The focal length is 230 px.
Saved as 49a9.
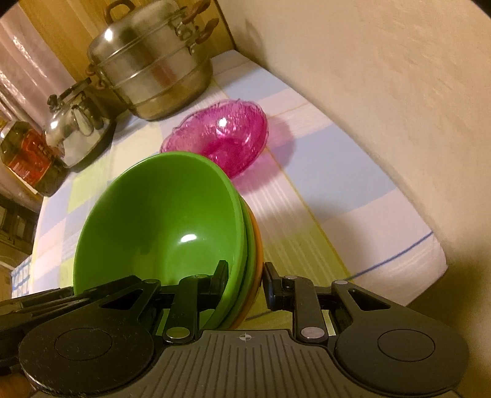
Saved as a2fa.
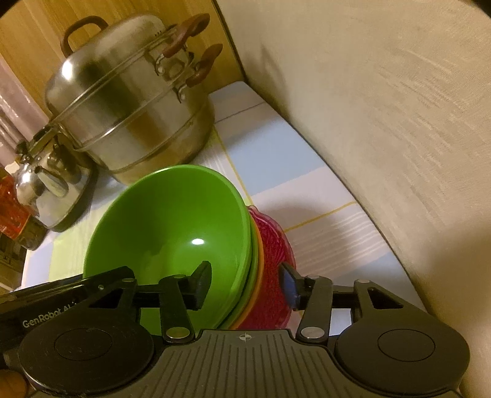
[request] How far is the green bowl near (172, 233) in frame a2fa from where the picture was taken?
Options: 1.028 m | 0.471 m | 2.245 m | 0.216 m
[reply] 0.216 m
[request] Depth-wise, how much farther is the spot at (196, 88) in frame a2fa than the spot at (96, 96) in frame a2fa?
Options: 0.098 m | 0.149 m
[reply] 0.098 m
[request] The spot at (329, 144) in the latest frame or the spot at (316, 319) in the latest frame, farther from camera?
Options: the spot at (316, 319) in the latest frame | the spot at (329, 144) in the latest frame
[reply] the spot at (329, 144) in the latest frame
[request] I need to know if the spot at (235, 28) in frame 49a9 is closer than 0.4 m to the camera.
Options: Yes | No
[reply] No
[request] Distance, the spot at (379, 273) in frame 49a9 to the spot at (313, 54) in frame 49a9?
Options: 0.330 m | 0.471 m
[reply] 0.330 m
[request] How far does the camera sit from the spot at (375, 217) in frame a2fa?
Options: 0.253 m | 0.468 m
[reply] 0.253 m
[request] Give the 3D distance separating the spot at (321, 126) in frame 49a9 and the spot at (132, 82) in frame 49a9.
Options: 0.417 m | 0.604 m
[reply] 0.417 m
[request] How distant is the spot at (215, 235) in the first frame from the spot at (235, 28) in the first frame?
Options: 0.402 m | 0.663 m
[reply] 0.663 m
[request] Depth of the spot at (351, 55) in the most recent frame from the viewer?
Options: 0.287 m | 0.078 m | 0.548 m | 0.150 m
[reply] 0.150 m
